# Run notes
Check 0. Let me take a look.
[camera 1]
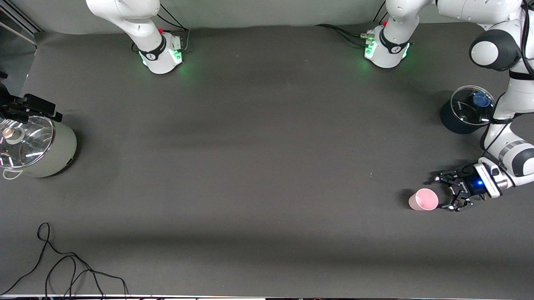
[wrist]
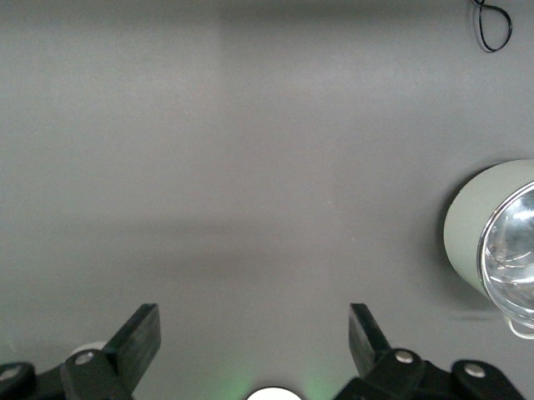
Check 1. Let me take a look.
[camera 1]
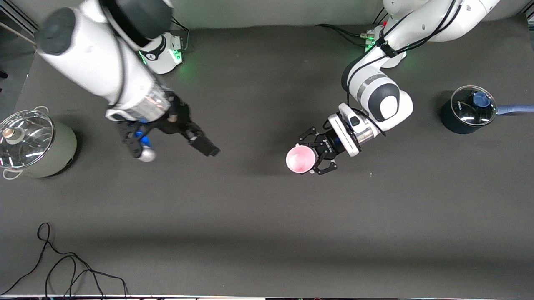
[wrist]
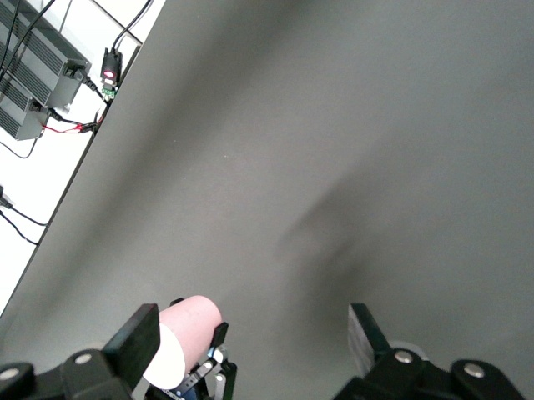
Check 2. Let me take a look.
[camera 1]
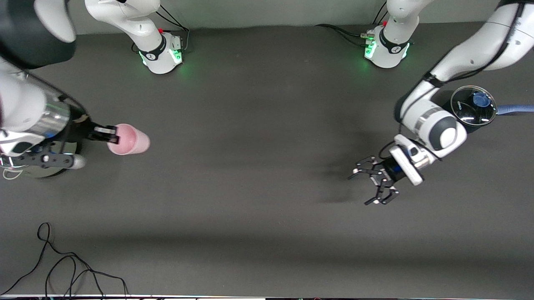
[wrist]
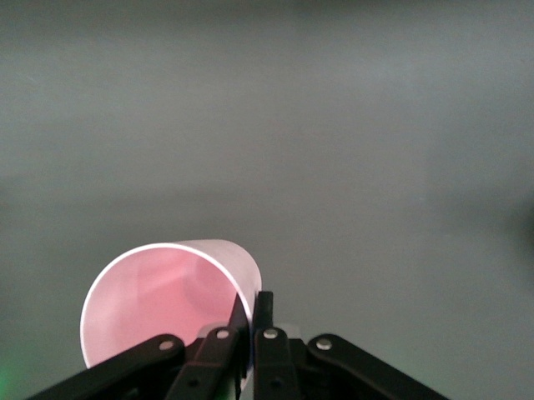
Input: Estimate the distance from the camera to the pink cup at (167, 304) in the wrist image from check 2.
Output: 22.0 cm
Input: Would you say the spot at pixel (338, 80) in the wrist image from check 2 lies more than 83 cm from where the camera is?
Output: no
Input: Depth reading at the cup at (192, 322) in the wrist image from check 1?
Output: 33.5 cm
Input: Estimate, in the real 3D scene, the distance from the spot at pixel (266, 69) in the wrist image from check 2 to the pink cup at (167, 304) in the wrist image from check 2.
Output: 40.5 cm
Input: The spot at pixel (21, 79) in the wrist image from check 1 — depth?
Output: 60.2 cm
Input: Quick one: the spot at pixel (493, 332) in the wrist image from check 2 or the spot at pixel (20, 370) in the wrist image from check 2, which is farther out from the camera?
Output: the spot at pixel (20, 370) in the wrist image from check 2
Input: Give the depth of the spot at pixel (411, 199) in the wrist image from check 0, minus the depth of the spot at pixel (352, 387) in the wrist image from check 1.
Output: 50.7 cm
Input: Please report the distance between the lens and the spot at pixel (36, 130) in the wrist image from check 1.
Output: 67.2 cm
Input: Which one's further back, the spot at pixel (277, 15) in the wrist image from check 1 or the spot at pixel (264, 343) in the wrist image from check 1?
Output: the spot at pixel (264, 343) in the wrist image from check 1
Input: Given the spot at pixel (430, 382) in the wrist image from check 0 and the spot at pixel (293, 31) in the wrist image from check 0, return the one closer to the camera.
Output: the spot at pixel (430, 382) in the wrist image from check 0
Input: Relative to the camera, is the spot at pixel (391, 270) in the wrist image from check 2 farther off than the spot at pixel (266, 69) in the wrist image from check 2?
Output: yes
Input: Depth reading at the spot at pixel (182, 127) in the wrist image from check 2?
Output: 54.2 cm
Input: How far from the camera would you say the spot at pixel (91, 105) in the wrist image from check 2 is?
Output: 53.9 cm
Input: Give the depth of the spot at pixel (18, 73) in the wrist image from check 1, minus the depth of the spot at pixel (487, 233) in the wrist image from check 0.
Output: 12.6 cm
